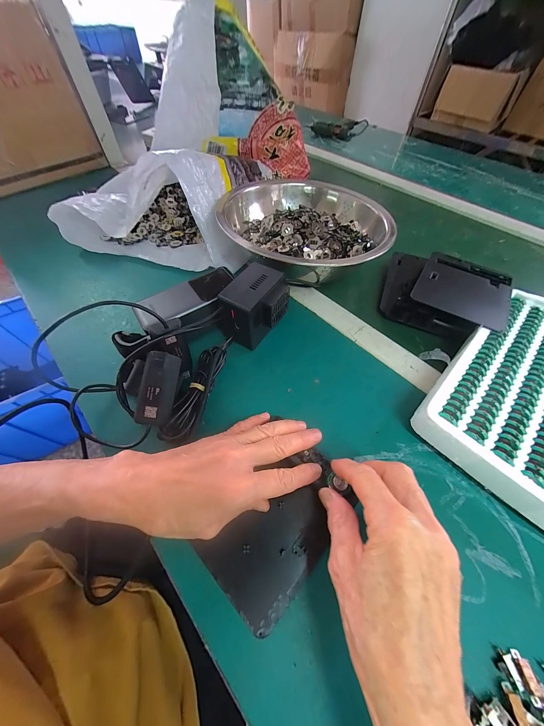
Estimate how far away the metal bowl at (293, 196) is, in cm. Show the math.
Edges: (215, 210), (393, 245)
Physical size: about 29.7 cm
Apparent size = sqrt((393 - 215)^2 + (245 - 210)^2) = 181 px
Focal length: about 250 px
Depth = focal length * physical size / apparent size = 250 * 29.7 / 181 = 41.0 cm
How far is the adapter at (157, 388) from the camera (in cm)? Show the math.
Edges: (166, 352), (150, 425)
Physical size: about 7.2 cm
Apparent size = sqrt((166 - 150)^2 + (425 - 352)^2) = 75 px
Depth = focal length * physical size / apparent size = 250 * 7.2 / 75 = 24.0 cm
